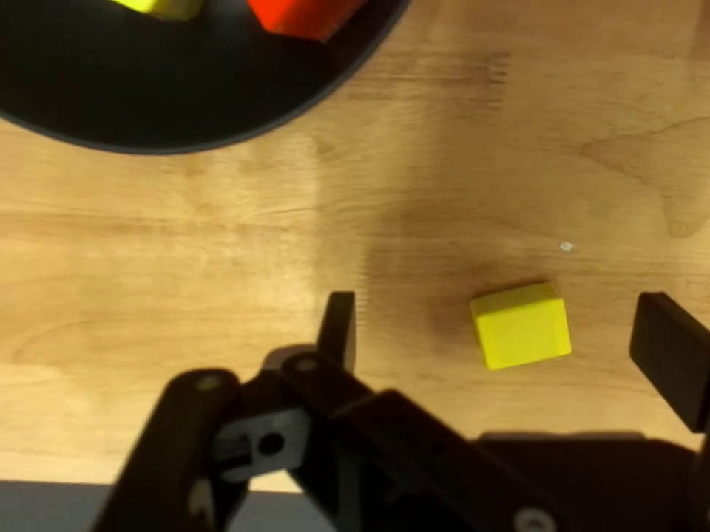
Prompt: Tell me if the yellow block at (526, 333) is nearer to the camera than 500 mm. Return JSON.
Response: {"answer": true}

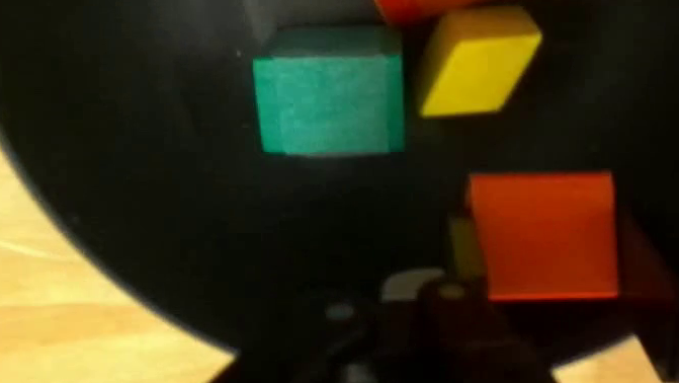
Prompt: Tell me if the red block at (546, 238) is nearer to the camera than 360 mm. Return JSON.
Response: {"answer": true}

